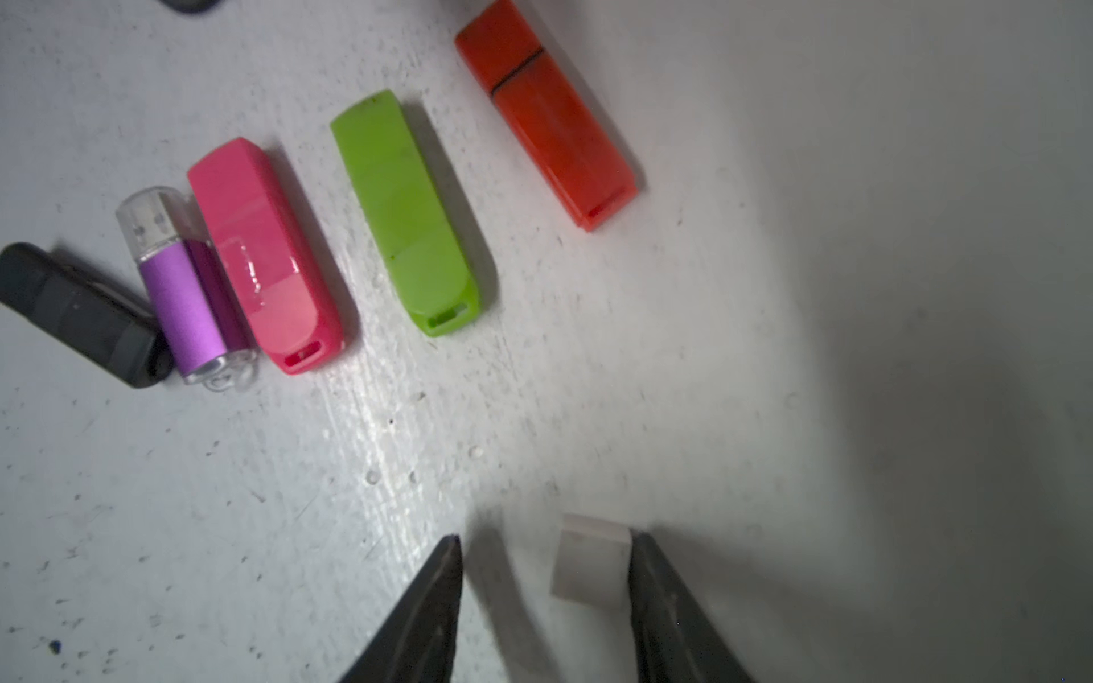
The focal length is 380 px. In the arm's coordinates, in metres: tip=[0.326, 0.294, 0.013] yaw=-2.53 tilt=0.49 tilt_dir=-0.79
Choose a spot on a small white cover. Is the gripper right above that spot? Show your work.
Small white cover: at (591, 562)
Spot straight below the gripper: (546, 550)
Error right in the picture ≈ 0.012 m
Error up in the picture ≈ -0.001 m
Picture right, in the arm's axes = (cos(yaw), sin(yaw)) = (cos(-2.53), sin(-2.53)) = (-0.819, -0.574)
Picture up, in the arm's axes = (-sin(yaw), cos(yaw)) = (0.574, -0.819)
Move = error right × picture right + error up × picture up = 0.012 × (-0.819, -0.574) + (-0.001) × (0.574, -0.819) = (-0.010, -0.006) m
New position = tip + move = (0.326, 0.294) + (-0.010, -0.006) = (0.316, 0.288) m
Length of the move = √((-0.010)² + (-0.006)²) = 0.012 m
Lined up (within 0.02 m)? 0.012 < 0.02, so yes
